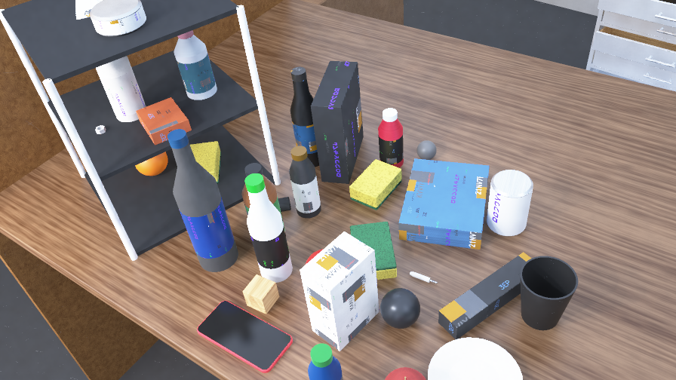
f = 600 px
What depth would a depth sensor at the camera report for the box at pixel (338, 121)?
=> 46.3 inches
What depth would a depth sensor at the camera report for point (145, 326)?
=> 42.5 inches
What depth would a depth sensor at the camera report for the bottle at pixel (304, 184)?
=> 45.7 inches
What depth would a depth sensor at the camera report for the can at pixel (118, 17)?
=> 38.2 inches
